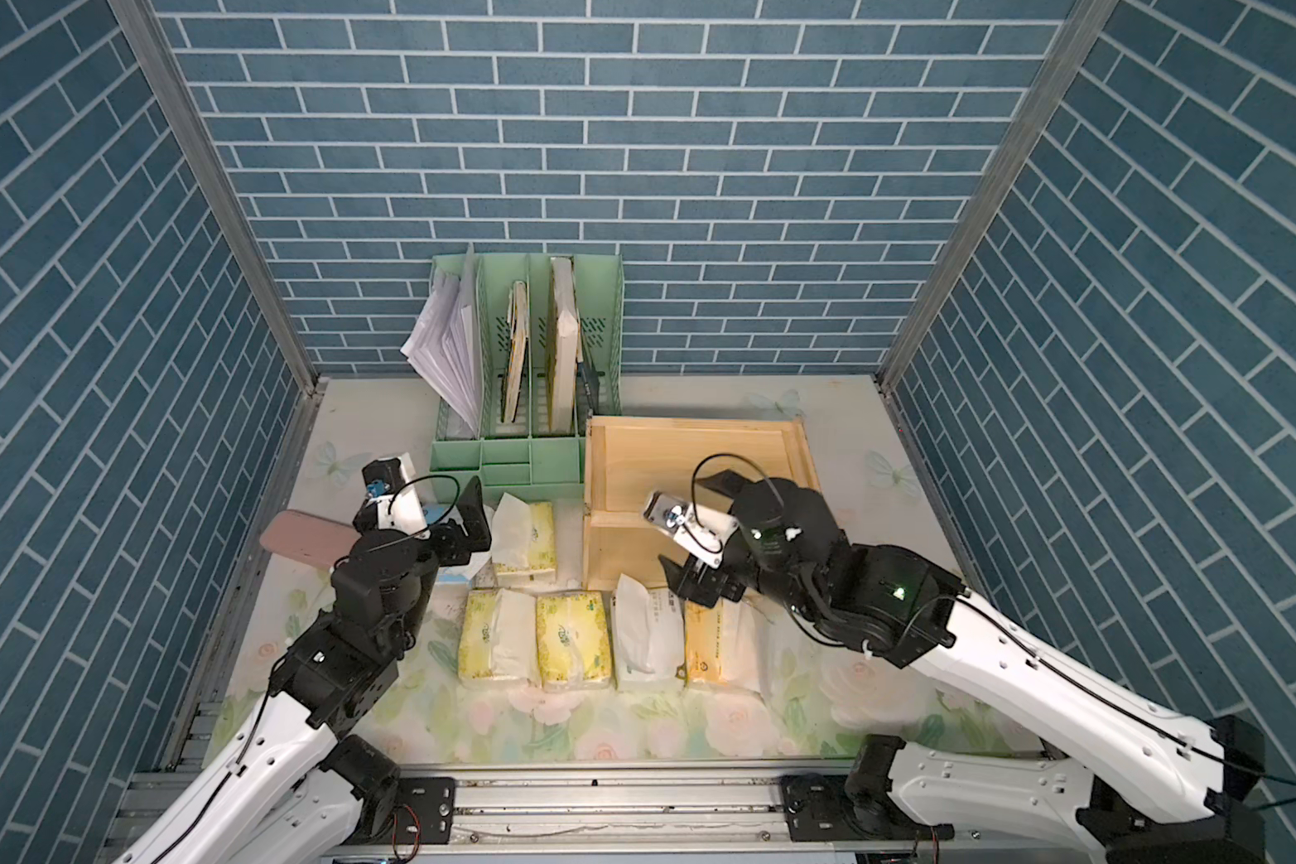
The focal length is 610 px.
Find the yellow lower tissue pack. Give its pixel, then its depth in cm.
(575, 642), 85.4 cm
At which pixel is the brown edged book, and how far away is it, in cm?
(518, 294), 107.4 cm
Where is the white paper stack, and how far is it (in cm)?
(444, 342), 92.3 cm
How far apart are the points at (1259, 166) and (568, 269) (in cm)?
80.4
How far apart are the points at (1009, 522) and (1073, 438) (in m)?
0.178
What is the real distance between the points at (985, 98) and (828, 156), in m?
0.214
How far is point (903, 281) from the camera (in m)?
1.109
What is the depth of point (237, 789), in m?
0.459
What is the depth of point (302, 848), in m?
0.574
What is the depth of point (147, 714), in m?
0.809
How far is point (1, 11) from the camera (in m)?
0.605
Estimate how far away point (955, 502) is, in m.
1.078
